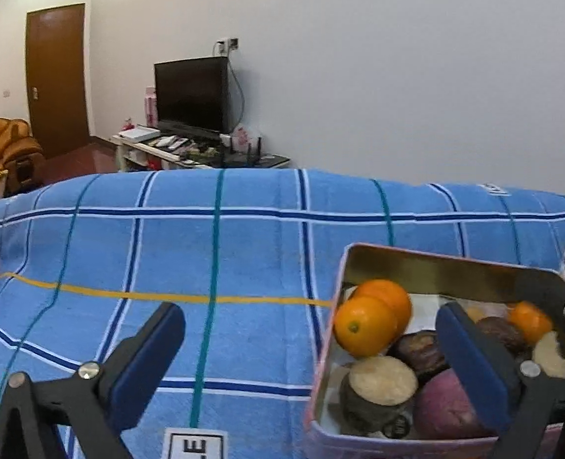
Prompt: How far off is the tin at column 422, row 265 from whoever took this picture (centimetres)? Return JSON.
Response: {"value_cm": 21.5}

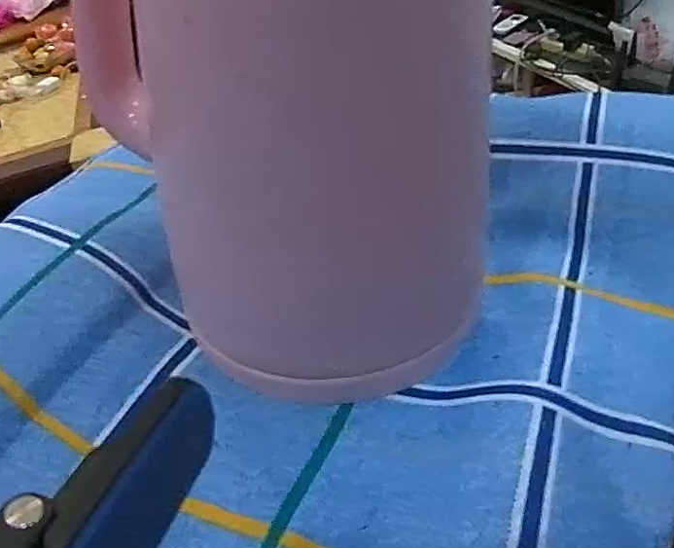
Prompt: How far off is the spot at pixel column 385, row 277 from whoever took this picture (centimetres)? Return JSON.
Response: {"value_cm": 20.2}

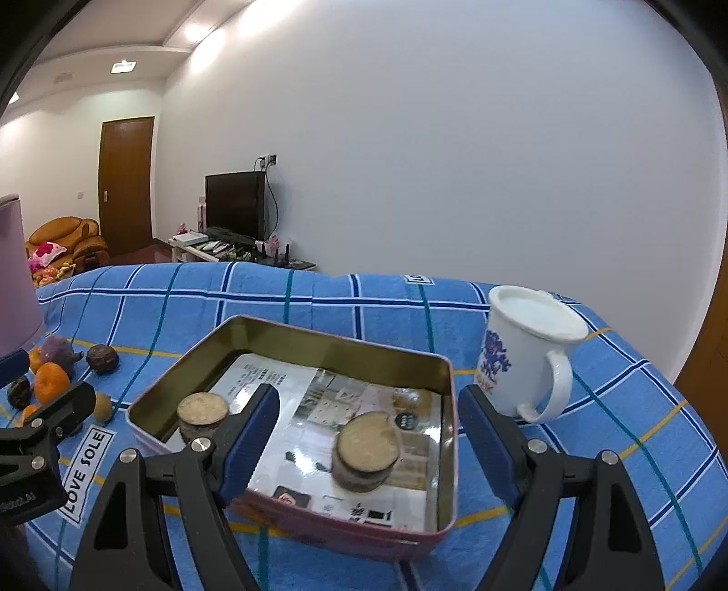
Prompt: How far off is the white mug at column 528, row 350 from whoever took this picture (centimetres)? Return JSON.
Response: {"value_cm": 18.9}

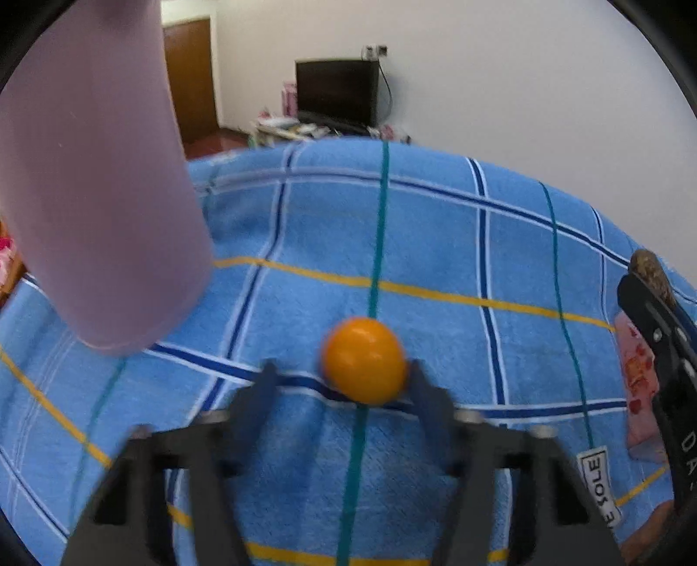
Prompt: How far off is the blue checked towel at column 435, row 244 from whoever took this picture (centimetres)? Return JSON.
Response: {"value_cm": 17.6}

